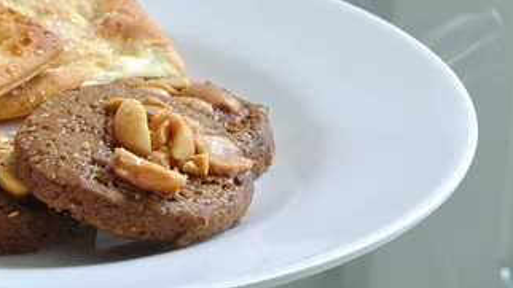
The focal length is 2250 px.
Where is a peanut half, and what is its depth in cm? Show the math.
Position in the image: (145, 174)
Edges: (113, 159), (184, 186)
Apparent span = sqrt((184 - 113)^2 + (186 - 159)^2) = 76 px
True span ≈ 1.3 cm
Distance from the camera = focal length * true span / apparent span = 2250 * 1.3 / 76 = 38.5 cm
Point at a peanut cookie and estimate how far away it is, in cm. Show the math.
Position in the image: (134, 164)
Edges: (16, 136), (252, 196)
Apparent span = sqrt((252 - 16)^2 + (196 - 136)^2) = 244 px
True span ≈ 4.1 cm
Distance from the camera = focal length * true span / apparent span = 2250 * 4.1 / 244 = 37.8 cm
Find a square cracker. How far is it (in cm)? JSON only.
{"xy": [53, 2], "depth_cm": 44.6}
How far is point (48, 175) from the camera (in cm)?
37.6
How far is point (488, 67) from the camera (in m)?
0.47
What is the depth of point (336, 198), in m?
0.39
